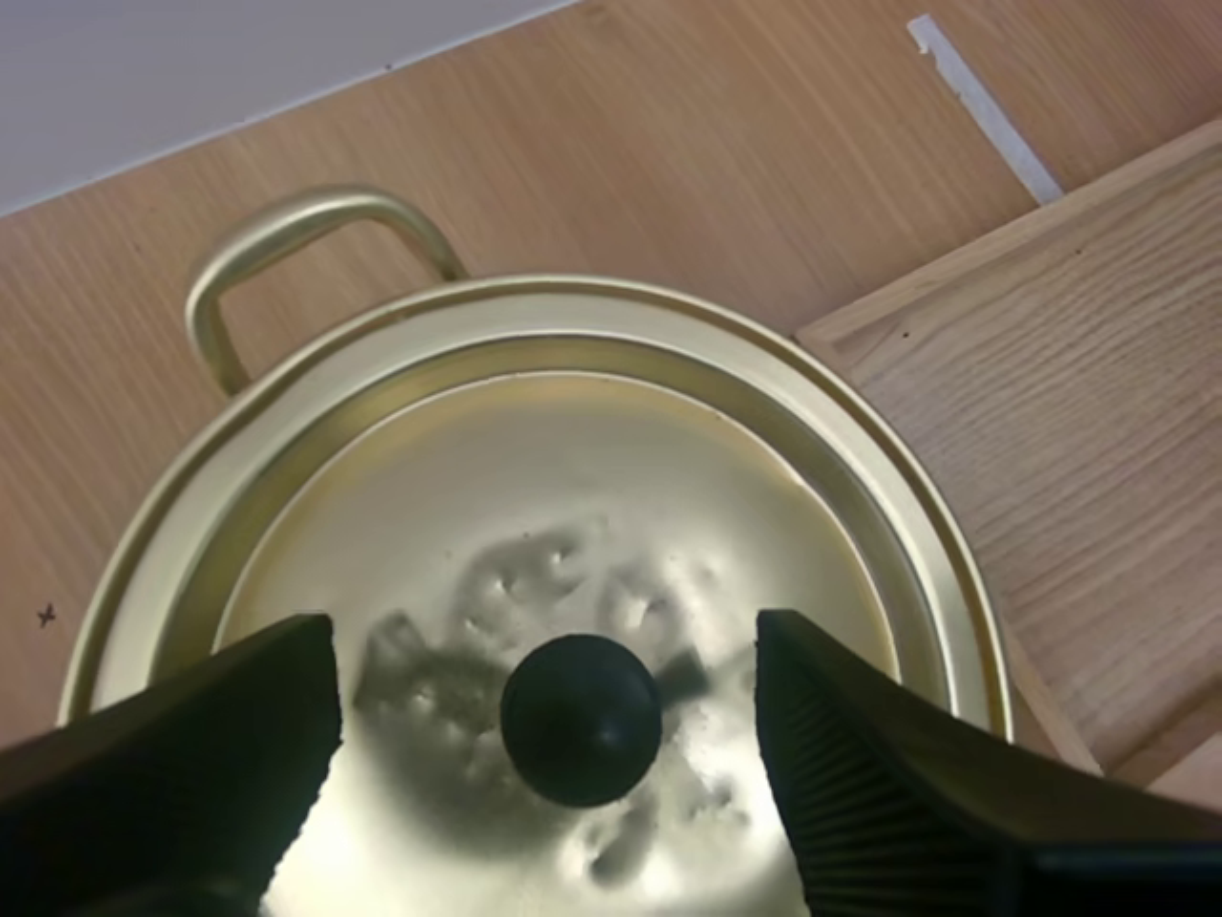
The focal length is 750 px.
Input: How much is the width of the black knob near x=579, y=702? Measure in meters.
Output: Looks like 0.026 m.
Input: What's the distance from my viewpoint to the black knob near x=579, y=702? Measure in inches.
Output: Looks like 4.7 in.
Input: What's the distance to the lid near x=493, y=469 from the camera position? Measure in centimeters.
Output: 14.9 cm, roughly.
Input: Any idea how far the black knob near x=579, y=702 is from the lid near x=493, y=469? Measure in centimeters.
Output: 5.1 cm or so.
